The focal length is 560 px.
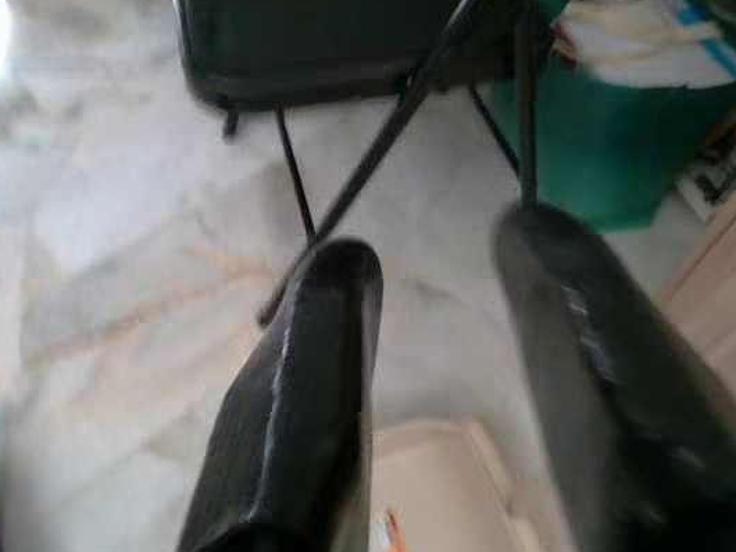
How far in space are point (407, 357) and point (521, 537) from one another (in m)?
0.282

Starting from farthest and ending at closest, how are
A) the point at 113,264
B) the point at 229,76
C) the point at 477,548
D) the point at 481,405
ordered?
1. the point at 113,264
2. the point at 481,405
3. the point at 477,548
4. the point at 229,76

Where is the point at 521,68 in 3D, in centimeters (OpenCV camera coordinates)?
(15.3, -20.7, 54.9)

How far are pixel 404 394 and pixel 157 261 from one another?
45.6 cm

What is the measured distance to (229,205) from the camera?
971 mm

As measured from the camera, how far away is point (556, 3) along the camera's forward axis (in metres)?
0.879

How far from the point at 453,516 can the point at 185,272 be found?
54.0 centimetres

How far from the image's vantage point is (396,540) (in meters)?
0.693

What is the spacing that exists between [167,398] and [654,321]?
816 mm

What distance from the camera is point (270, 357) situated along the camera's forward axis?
6.5 cm

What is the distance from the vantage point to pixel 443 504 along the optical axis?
0.708 m

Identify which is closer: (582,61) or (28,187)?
(582,61)

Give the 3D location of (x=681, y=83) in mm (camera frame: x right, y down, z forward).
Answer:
(452, -278, 799)

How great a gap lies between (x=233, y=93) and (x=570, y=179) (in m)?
0.568

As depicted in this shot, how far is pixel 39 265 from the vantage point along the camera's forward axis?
3.018ft

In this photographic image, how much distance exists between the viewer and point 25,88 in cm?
115.7

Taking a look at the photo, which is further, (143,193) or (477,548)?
(143,193)

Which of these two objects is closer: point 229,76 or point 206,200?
point 229,76

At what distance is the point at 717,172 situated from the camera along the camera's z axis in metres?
0.907

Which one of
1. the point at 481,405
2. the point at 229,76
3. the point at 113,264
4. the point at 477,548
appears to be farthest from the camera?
the point at 113,264

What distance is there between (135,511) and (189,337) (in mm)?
242

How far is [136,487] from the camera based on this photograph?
2.429ft

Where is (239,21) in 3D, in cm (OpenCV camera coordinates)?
(-13.3, -26.5, 57.0)
